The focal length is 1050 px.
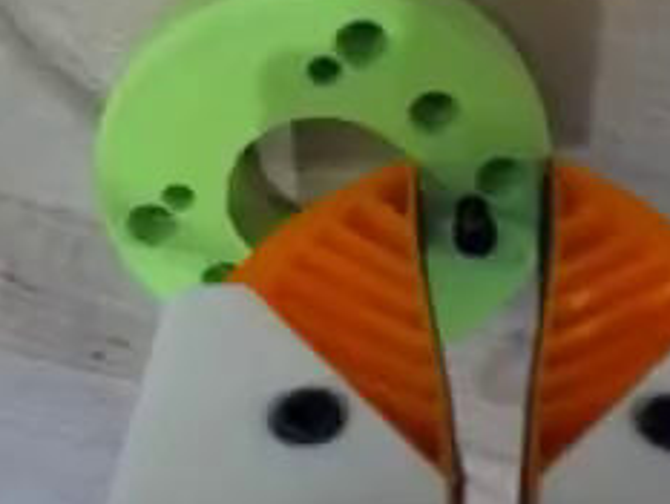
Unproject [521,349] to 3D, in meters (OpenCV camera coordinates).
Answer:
(0.044, 0.023, 0.249)

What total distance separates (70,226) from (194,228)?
0.126ft

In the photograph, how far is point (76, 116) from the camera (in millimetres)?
221

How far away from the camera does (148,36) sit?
0.196 m

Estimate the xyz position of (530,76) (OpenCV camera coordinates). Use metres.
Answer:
(0.038, -0.035, 0.203)

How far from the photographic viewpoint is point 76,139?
224 millimetres

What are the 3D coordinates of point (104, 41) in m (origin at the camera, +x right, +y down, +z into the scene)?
(-0.045, -0.041, 0.210)

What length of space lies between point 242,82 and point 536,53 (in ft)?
0.190

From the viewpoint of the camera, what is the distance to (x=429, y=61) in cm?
18.4

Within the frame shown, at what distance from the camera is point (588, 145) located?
214 mm

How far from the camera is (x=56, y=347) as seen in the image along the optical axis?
0.853ft

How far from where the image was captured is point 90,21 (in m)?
0.208

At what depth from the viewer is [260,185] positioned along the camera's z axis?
22.3cm

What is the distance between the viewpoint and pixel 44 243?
0.242 metres

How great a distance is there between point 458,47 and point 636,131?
0.051 meters
